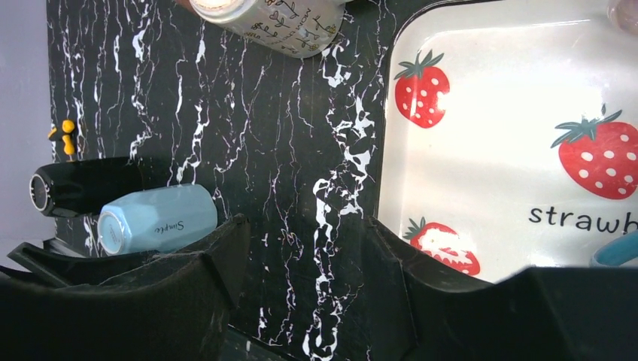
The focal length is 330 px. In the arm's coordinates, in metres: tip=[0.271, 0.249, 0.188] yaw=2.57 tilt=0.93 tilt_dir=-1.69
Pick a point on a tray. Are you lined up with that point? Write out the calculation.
Tray: pixel (510, 197)
Where the gripper would land, going straight down: (403, 190)
Offset right in the image ≈ 0.084 m
Offset up in the image ≈ -0.002 m
Image right, in the arm's axes = (cos(yaw), sin(yaw)) = (cos(2.57), sin(2.57)) = (-0.841, 0.541)
Image up, in the arm's axes = (-sin(yaw), cos(yaw)) = (-0.541, -0.841)
Move = offset right × image right + offset up × image up = 0.084 × (-0.841, 0.541) + (-0.002) × (-0.541, -0.841) = (-0.070, 0.047) m
New position = tip + move = (0.271, 0.249) + (-0.070, 0.047) = (0.201, 0.296) m
Length of the move = √((-0.070)² + 0.047²) = 0.084 m
Lined up (within 0.02 m)? 0.084 ≥ 0.02, so no
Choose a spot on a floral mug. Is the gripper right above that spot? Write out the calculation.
Floral mug: pixel (293, 26)
Where the gripper would land, going straight down: (403, 190)
Offset right in the image ≈ -0.073 m
Offset up in the image ≈ 0.138 m
Image right, in the arm's axes = (cos(yaw), sin(yaw)) = (cos(2.57), sin(2.57)) = (-0.841, 0.541)
Image up, in the arm's axes = (-sin(yaw), cos(yaw)) = (-0.541, -0.841)
Move = offset right × image right + offset up × image up = -0.073 × (-0.841, 0.541) + 0.138 × (-0.541, -0.841) = (-0.013, -0.156) m
New position = tip + move = (0.271, 0.249) + (-0.013, -0.156) = (0.258, 0.093) m
Length of the move = √((-0.013)² + (-0.156)²) = 0.157 m
Lined up (within 0.02 m)? 0.157 ≥ 0.02, so no
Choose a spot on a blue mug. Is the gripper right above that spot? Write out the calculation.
Blue mug: pixel (160, 218)
Where the gripper would land, going straight down: (403, 190)
Offset right in the image ≈ -0.240 m
Offset up in the image ≈ -0.032 m
Image right, in the arm's axes = (cos(yaw), sin(yaw)) = (cos(2.57), sin(2.57)) = (-0.841, 0.541)
Image up, in the arm's axes = (-sin(yaw), cos(yaw)) = (-0.541, -0.841)
Move = offset right × image right + offset up × image up = -0.240 × (-0.841, 0.541) + (-0.032) × (-0.541, -0.841) = (0.219, -0.103) m
New position = tip + move = (0.271, 0.249) + (0.219, -0.103) = (0.490, 0.146) m
Length of the move = √(0.219² + (-0.103)²) = 0.242 m
Lined up (within 0.02 m)? 0.242 ≥ 0.02, so no
